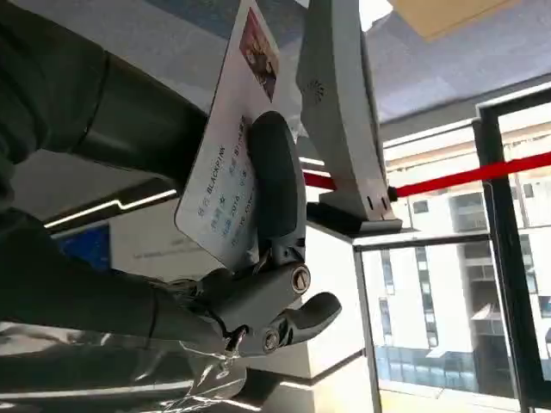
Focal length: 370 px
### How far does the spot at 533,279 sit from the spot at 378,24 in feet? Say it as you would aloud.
eight feet

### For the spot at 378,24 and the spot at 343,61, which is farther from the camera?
the spot at 378,24

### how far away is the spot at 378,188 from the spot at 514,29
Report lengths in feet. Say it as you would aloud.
five feet

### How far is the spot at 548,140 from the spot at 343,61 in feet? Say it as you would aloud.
nine feet

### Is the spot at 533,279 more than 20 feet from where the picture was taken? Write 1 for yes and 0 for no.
0

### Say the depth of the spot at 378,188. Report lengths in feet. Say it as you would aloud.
four feet

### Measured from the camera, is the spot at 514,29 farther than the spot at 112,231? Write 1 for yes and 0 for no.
0

